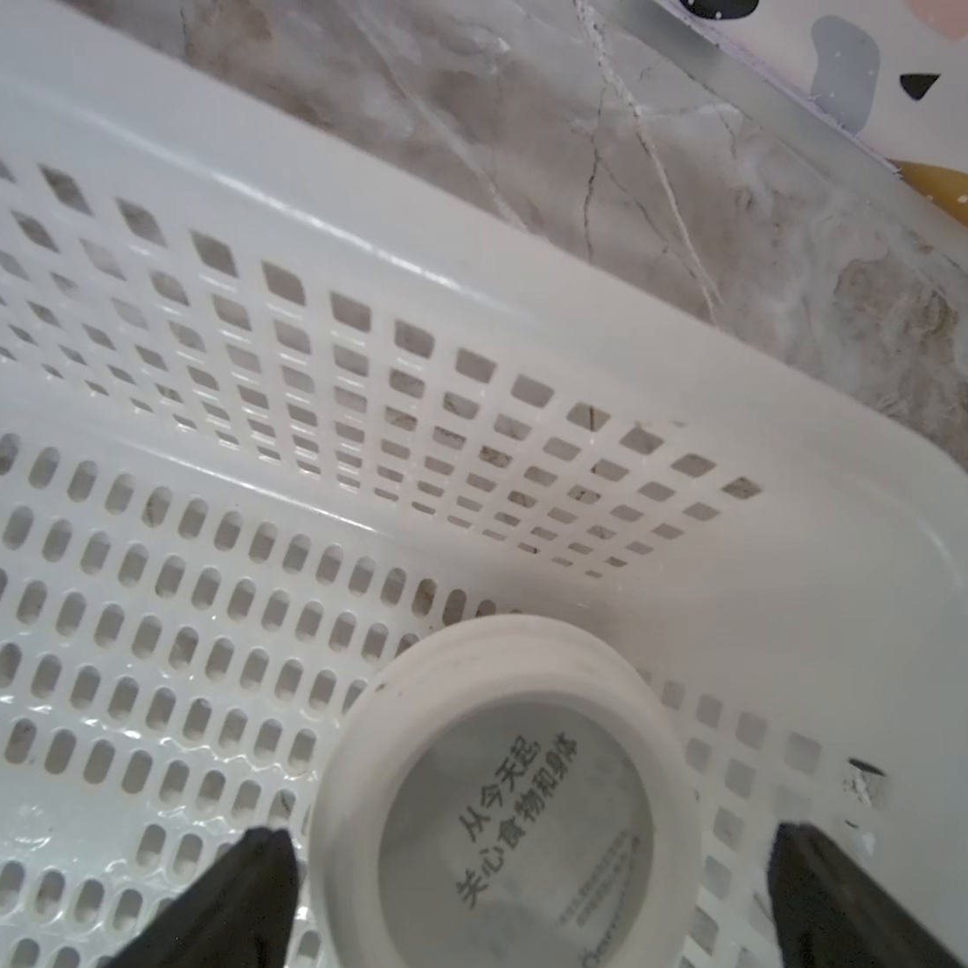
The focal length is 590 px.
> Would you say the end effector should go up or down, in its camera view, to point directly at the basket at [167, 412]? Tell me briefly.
In the picture, up.
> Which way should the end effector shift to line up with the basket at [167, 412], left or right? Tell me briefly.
Left, judging by the image.
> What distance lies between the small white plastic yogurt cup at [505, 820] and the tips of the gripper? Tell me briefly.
16 millimetres away.
